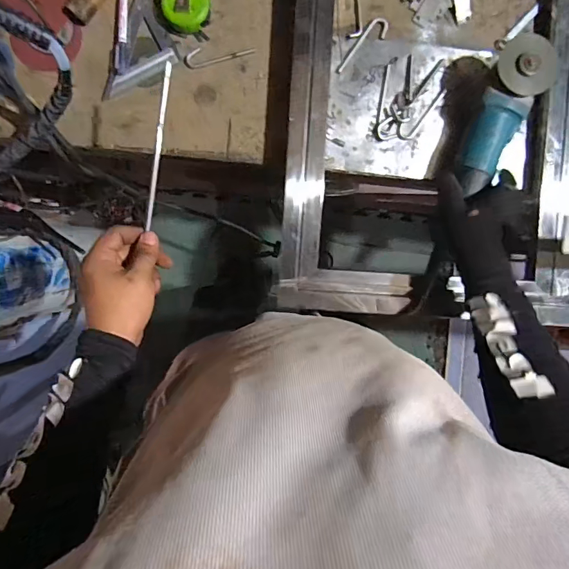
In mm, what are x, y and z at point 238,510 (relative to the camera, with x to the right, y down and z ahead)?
(-21, 103, 206)

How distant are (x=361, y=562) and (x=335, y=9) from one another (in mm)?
633

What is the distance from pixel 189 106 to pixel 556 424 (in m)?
0.576

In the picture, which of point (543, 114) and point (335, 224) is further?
point (335, 224)

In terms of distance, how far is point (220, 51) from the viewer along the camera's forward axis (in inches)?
22.83

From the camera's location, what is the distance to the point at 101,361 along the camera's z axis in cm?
41.2

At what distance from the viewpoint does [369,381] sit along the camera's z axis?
1.006ft

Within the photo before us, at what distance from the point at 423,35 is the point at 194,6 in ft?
1.058

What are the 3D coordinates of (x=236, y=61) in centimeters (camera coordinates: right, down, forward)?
(-6.9, -32.0, 58.1)

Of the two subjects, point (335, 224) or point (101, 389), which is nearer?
point (101, 389)

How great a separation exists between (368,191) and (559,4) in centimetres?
79.2

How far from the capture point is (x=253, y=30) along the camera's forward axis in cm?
57.5

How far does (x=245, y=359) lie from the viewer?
0.348 meters

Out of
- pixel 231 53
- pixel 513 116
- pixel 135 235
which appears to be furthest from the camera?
pixel 231 53

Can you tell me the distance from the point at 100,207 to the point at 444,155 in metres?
1.119

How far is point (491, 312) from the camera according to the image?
1.534 ft

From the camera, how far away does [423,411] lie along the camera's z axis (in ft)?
0.942

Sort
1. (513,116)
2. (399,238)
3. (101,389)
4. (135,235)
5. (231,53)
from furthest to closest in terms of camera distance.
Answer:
1. (399,238)
2. (231,53)
3. (513,116)
4. (135,235)
5. (101,389)

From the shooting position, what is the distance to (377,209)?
1.337 meters

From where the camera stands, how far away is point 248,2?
22.47 inches

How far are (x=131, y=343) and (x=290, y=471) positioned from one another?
0.845 ft

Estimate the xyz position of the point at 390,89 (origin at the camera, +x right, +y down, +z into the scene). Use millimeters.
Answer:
(152, -281, 585)

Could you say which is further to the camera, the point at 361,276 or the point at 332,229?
the point at 332,229
